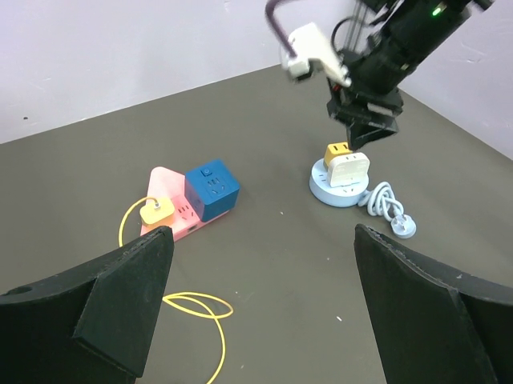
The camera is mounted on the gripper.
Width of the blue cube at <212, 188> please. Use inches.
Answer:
Approximately 3.0 inches.
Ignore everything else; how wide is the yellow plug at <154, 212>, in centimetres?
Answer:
Roughly 2.6 centimetres.
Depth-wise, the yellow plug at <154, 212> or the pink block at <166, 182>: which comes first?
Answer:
Should be the yellow plug.
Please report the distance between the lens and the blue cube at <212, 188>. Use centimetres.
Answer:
The camera is 43.3 centimetres from the blue cube at <212, 188>.
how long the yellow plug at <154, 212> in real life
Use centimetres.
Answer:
Probably 4.4 centimetres.
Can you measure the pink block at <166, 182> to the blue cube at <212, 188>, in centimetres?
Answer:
Straight line: 9.7 centimetres.
